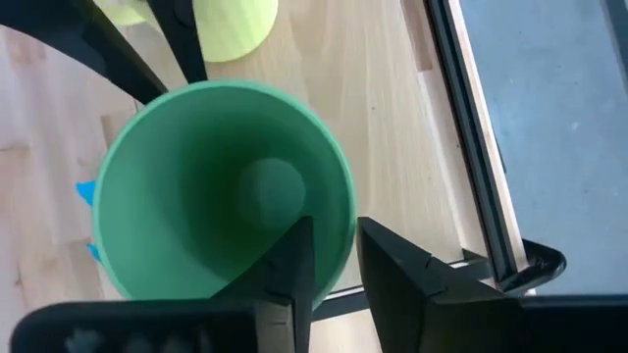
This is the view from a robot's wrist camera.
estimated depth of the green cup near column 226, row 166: 18.1 centimeters
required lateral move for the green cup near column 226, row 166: left
